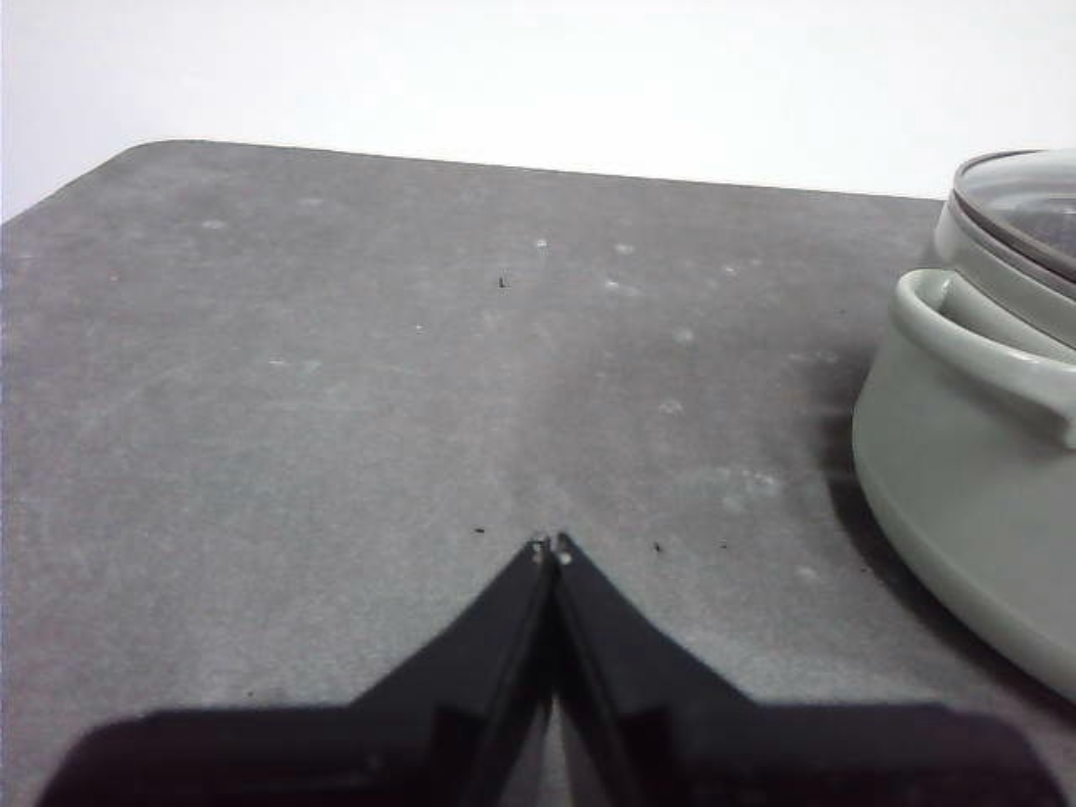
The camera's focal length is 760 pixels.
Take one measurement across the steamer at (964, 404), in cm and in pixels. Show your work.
True span ≈ 18.0 cm
Opposite edges: (964, 163), (964, 622)
Apparent span = 622 - 163 = 459 px
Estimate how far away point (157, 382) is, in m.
0.376
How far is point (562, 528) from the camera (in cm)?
31.4
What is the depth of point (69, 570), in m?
0.273
